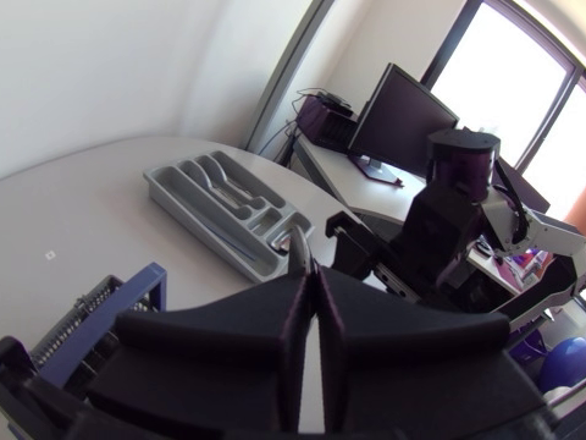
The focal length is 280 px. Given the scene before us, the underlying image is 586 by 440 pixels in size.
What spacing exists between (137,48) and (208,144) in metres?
0.421

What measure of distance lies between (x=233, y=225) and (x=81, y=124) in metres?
0.485

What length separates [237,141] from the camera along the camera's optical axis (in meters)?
1.390

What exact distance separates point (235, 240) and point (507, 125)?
2292 millimetres

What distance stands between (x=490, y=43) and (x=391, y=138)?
1.475 meters

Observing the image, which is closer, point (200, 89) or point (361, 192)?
point (200, 89)

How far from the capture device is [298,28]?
740 mm

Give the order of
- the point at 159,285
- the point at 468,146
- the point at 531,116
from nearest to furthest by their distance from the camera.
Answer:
1. the point at 468,146
2. the point at 159,285
3. the point at 531,116

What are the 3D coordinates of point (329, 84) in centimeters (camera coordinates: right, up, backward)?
(27.8, 107.5, -201.2)

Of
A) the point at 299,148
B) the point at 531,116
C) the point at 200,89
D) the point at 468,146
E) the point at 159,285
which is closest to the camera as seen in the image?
the point at 468,146

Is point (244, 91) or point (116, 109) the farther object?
point (244, 91)

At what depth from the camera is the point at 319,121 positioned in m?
1.298

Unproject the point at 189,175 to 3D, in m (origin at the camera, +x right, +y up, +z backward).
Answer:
(-0.266, 0.110, -0.669)

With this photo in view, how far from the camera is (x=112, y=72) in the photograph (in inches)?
20.12

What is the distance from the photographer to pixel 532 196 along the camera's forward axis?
1534 mm

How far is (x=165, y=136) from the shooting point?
0.874 m

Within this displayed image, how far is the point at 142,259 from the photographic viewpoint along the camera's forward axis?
44.8 centimetres

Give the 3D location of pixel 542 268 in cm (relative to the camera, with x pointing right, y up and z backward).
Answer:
(152.8, -34.1, -117.7)

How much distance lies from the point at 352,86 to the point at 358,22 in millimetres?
529

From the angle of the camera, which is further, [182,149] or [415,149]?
[415,149]

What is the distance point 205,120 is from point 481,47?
6.999ft

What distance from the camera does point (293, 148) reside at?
1.457 meters

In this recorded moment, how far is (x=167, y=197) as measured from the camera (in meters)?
0.528
